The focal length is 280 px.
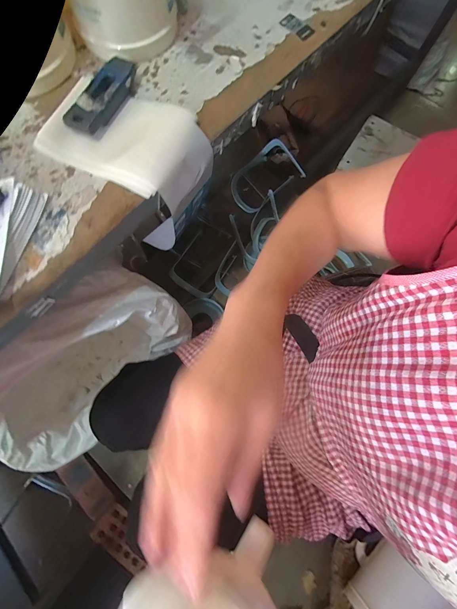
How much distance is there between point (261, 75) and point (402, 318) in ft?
1.473

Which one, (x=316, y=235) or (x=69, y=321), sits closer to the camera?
(x=316, y=235)

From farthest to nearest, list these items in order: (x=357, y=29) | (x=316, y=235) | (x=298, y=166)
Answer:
(x=298, y=166)
(x=357, y=29)
(x=316, y=235)

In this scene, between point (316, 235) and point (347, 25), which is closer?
point (316, 235)

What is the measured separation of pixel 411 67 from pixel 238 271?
1321mm

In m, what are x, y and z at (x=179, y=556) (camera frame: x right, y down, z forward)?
(-0.030, 0.152, 0.166)

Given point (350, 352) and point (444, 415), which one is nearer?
point (444, 415)

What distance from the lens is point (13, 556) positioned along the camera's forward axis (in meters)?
0.741

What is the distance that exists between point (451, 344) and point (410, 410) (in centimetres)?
5.2

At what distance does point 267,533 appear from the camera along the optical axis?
0.296m

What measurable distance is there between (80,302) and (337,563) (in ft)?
2.811

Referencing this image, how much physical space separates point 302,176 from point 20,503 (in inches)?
54.09

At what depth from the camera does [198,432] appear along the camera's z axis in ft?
0.552

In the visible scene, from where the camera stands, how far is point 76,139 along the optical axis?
0.383m

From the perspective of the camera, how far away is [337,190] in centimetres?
29.1

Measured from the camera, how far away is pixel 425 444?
0.189 meters

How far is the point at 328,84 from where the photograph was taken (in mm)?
1090

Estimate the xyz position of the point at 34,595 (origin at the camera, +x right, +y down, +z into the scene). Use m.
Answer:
(-0.505, 0.758, 0.717)

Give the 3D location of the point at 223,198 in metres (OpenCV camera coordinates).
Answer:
(-0.019, -0.398, 1.032)

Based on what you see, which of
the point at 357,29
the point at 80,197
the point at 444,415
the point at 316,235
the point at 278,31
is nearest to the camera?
the point at 444,415

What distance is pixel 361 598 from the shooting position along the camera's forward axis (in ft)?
2.013

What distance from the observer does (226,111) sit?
16.33 inches

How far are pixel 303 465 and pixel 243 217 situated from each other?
81.3 centimetres
